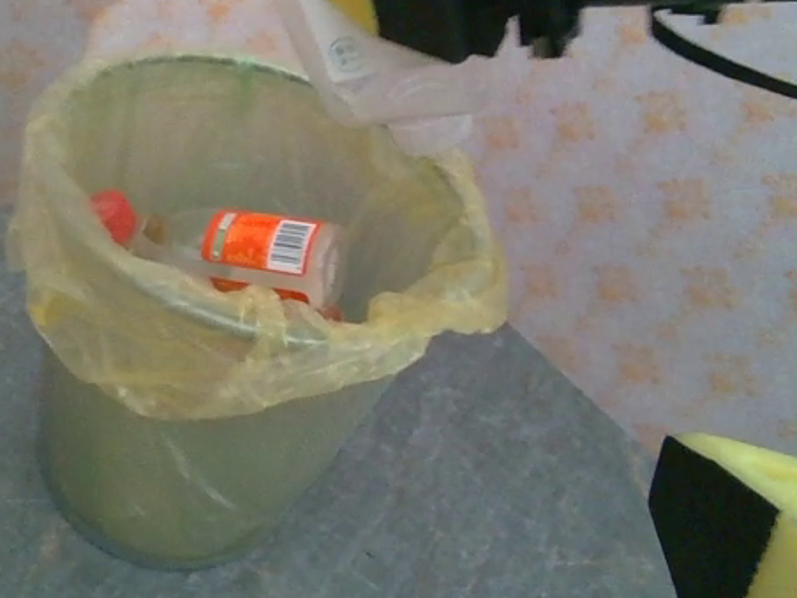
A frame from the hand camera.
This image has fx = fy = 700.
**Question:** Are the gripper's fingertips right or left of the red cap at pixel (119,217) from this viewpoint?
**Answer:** right

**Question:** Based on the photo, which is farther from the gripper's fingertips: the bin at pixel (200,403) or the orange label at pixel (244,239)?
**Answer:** the orange label

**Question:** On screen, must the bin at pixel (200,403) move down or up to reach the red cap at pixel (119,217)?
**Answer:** up

